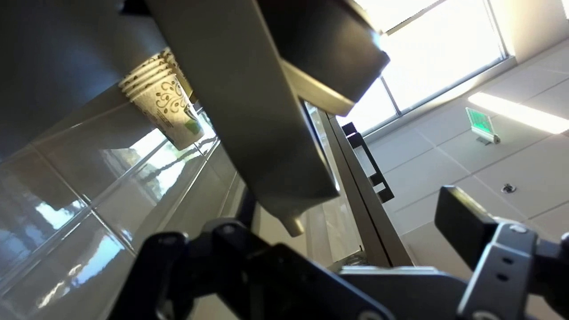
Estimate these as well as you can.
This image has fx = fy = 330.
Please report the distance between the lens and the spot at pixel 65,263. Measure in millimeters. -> 384 millimeters
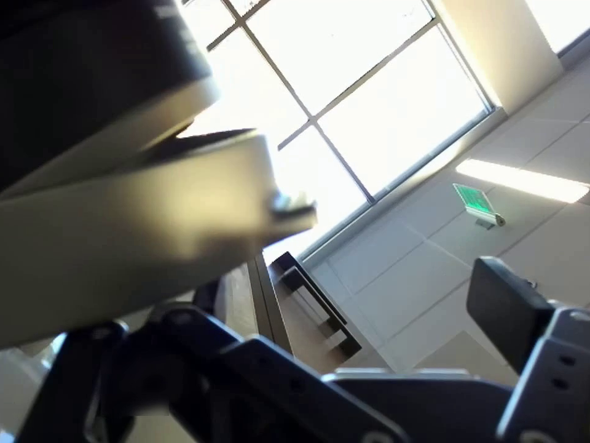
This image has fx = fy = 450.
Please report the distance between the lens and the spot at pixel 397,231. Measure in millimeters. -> 3563 millimeters
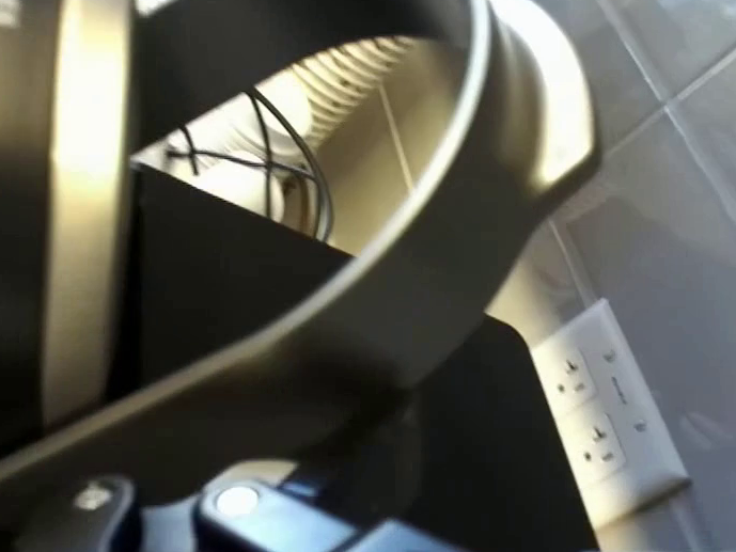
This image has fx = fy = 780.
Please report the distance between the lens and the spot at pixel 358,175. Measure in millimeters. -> 716 millimeters
